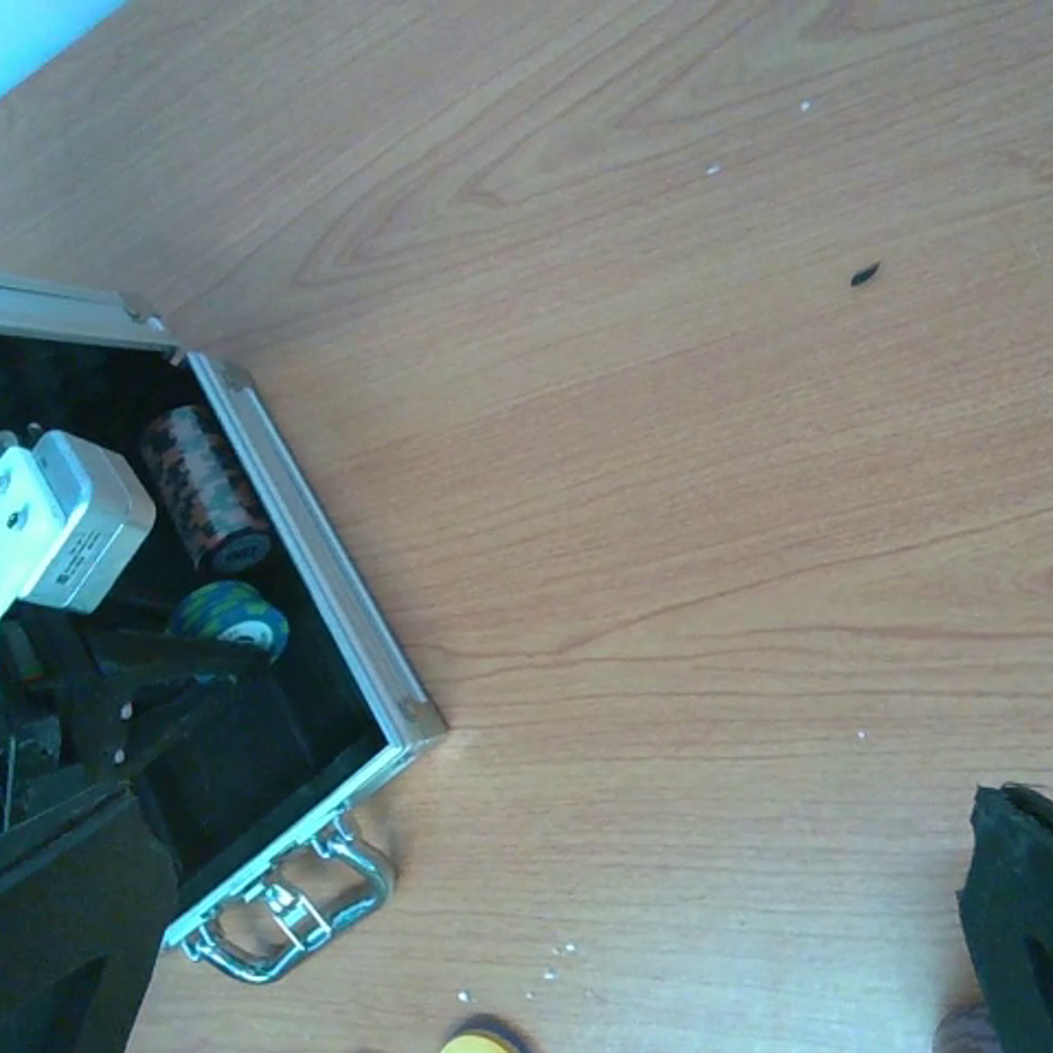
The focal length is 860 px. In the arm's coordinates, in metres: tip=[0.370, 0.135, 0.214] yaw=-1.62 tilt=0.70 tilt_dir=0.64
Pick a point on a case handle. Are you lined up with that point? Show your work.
Case handle: at (310, 926)
Spot straight below the gripper: (870, 673)
Offset right in the picture ≈ -0.226 m
Offset up in the picture ≈ -0.118 m
Picture right, in the arm's axes = (cos(yaw), sin(yaw)) = (cos(-1.62), sin(-1.62)) = (-0.049, -0.999)
Picture up, in the arm's axes = (-sin(yaw), cos(yaw)) = (0.999, -0.049)
Move = offset right · picture right + offset up · picture up = -0.226 · (-0.049, -0.999) + (-0.118) · (0.999, -0.049) = (-0.107, 0.232) m
Target = tip + move = (0.370, 0.135) + (-0.107, 0.232) = (0.263, 0.367) m
Distance to move = √((-0.107)² + 0.232²) = 0.255 m
Lined up (within 0.02 m)? 0.255 ≥ 0.02, so no
